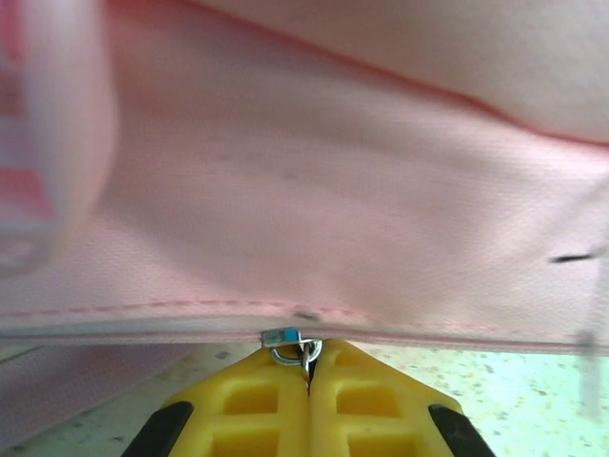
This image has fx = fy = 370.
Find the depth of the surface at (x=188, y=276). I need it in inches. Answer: 2.8
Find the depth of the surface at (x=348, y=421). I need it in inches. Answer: 2.3
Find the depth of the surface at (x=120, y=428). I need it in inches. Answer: 4.3
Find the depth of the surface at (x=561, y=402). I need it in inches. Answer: 6.5
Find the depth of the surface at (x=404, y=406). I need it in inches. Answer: 2.5
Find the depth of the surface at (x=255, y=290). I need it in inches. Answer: 2.9
